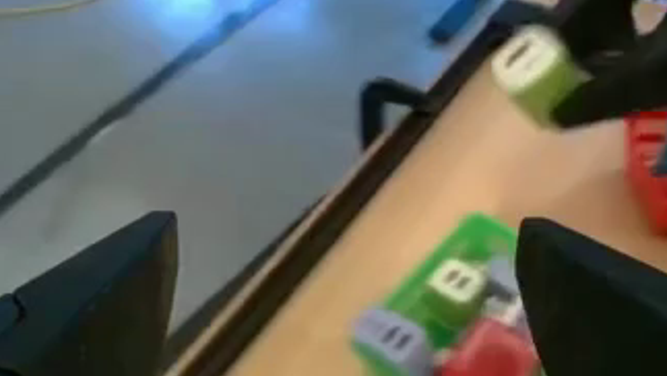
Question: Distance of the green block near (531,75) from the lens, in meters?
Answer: 0.297

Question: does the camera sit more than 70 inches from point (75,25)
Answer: Yes.

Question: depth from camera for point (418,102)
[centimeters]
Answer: 66.0

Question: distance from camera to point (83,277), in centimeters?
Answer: 7.9

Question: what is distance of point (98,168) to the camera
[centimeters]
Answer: 186.5

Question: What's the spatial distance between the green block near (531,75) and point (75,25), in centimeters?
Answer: 240.6

